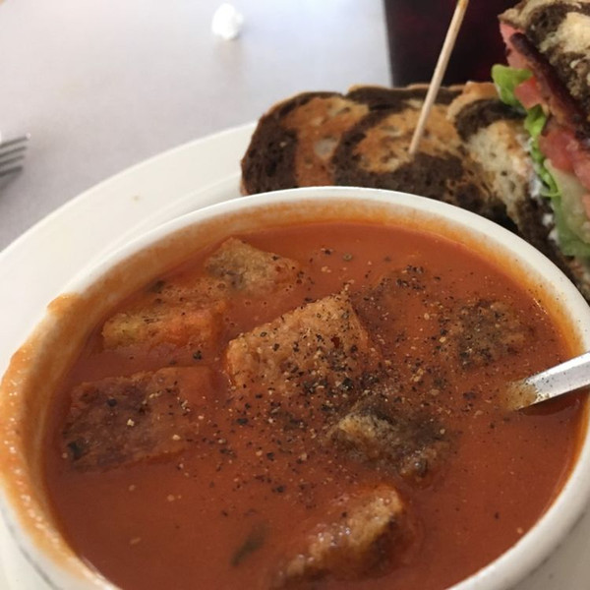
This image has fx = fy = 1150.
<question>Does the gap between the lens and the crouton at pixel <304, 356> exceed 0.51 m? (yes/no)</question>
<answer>no</answer>
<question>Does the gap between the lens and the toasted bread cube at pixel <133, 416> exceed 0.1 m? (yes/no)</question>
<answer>yes</answer>
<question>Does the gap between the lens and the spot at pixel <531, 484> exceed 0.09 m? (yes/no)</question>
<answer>yes</answer>
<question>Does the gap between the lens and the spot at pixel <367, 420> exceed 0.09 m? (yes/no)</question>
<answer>yes</answer>
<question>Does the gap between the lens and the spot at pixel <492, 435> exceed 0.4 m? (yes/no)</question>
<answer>no</answer>
